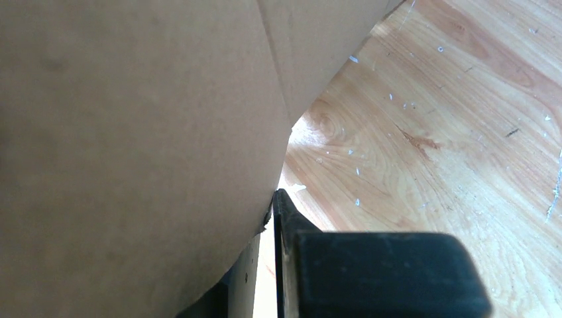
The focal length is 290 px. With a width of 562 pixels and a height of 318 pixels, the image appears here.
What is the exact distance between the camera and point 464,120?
17.1 centimetres

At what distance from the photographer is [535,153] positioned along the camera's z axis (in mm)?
157

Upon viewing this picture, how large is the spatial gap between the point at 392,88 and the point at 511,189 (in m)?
0.090

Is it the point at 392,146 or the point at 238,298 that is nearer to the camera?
the point at 238,298

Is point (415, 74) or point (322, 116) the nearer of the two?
point (415, 74)

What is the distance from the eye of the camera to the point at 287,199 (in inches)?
4.77

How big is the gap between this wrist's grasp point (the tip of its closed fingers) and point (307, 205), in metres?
0.069

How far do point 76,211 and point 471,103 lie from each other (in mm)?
199

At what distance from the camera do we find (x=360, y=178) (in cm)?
19.5

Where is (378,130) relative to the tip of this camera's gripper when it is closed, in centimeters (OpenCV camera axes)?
(7.4, -3.6, 4.2)

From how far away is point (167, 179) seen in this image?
49 millimetres

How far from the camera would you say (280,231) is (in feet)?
0.288

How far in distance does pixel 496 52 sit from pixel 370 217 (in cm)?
12.5

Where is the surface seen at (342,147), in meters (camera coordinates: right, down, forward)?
(0.045, -0.007, 0.201)

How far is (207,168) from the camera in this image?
6.0 cm

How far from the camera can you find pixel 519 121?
0.160 metres

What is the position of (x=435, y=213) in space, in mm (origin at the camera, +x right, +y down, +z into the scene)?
(98, 35, 176)

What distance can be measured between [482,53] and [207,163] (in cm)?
18.6

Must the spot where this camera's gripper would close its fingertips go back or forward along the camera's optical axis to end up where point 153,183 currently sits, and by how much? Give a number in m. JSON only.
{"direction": "back", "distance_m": 0.103}

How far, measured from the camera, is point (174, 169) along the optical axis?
0.051 metres

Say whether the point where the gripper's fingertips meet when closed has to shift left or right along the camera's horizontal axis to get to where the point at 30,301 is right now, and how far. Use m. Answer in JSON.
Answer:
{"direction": "left", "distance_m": 0.020}

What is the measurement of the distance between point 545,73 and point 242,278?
19.2 cm

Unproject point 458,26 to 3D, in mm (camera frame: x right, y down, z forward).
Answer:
(112, -81, 173)

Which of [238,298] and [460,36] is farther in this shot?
[460,36]

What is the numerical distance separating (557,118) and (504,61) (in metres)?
0.041
